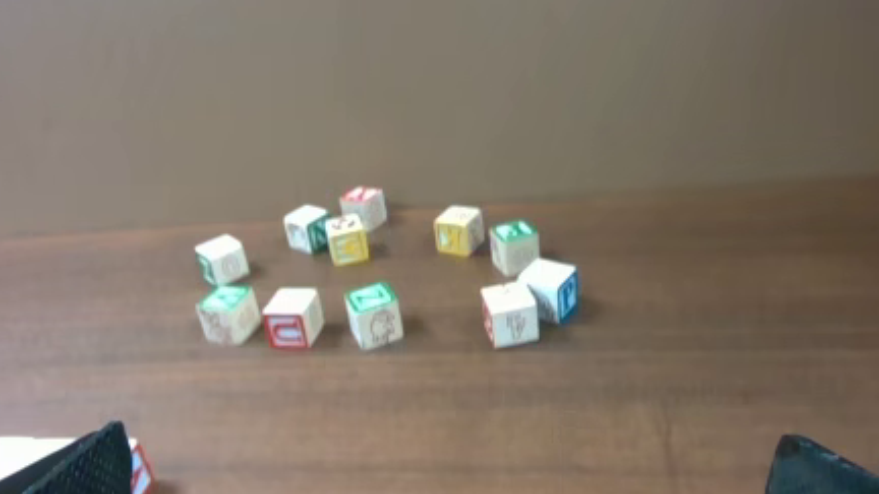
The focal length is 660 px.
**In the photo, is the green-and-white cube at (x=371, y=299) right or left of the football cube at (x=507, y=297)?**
Left

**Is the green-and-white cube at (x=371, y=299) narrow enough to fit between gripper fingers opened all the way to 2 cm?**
Nope

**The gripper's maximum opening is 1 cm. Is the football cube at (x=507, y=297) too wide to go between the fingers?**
Yep

